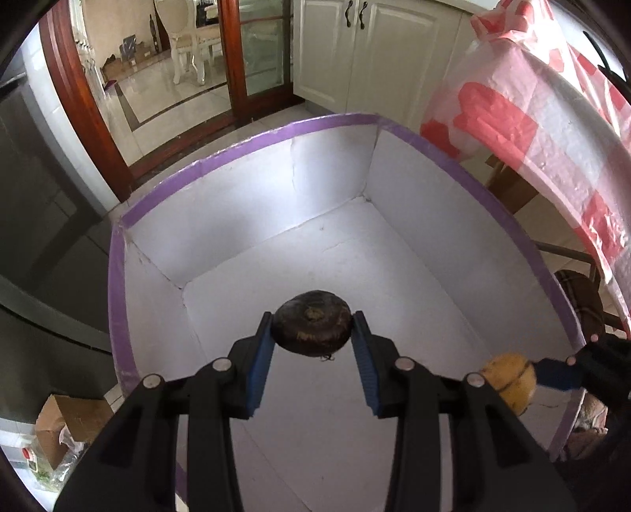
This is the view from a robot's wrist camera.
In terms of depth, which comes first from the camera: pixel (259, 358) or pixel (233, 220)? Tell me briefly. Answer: Pixel (259, 358).
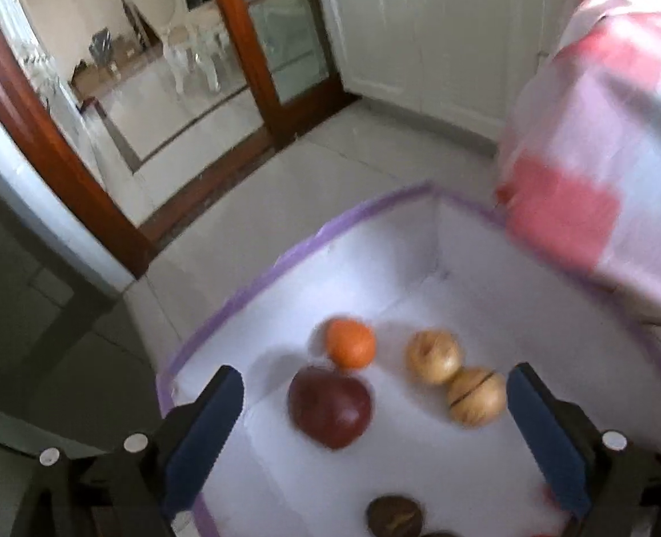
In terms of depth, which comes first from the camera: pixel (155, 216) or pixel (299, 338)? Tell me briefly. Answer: Pixel (299, 338).
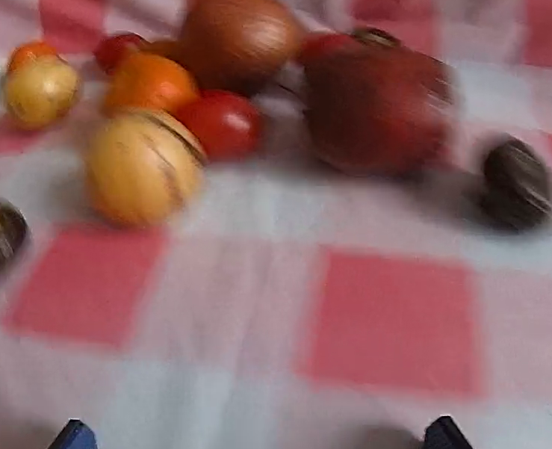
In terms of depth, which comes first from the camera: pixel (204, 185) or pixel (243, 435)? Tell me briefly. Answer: Pixel (243, 435).
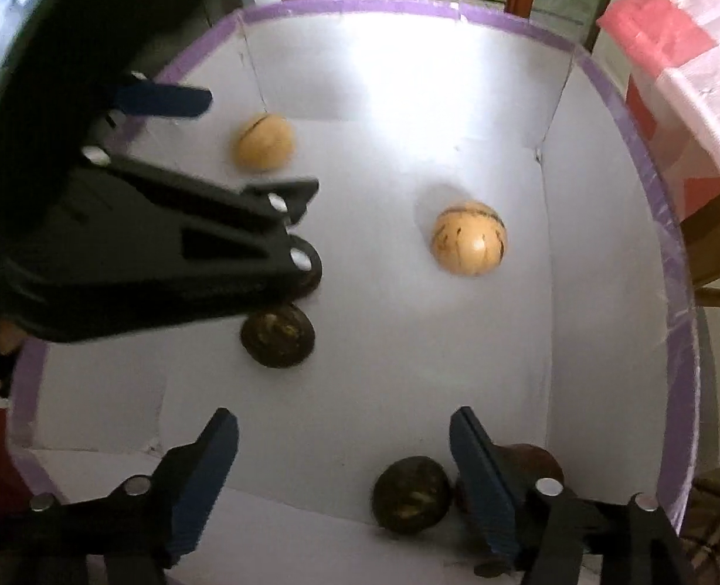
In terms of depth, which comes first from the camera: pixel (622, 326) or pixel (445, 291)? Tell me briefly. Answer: Pixel (622, 326).
